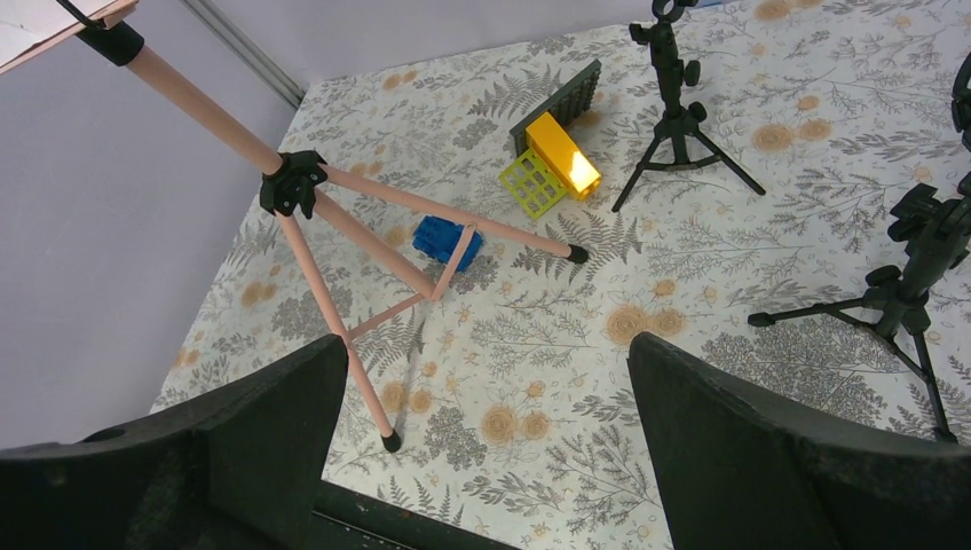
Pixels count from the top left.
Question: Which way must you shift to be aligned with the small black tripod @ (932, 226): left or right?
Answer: Right.

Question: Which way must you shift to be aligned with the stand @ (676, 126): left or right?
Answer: Right.

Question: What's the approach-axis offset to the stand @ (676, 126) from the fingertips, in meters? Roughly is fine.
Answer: 0.36 meters more.

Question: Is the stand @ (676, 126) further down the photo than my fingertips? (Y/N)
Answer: N.

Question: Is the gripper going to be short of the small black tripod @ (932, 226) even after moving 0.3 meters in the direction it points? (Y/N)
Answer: N

